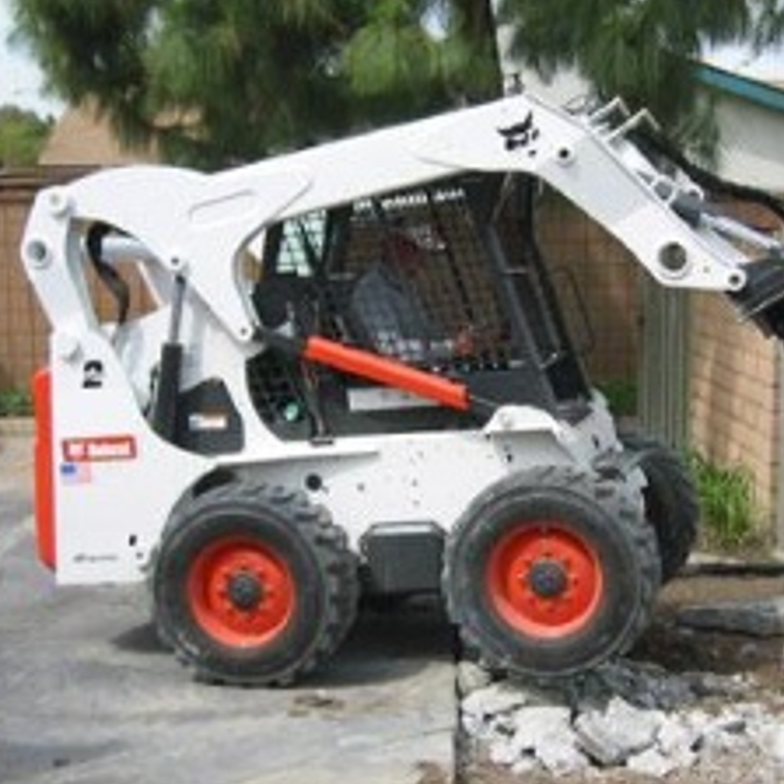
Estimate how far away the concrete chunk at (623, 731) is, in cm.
599.6
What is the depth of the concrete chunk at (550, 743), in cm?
602.5
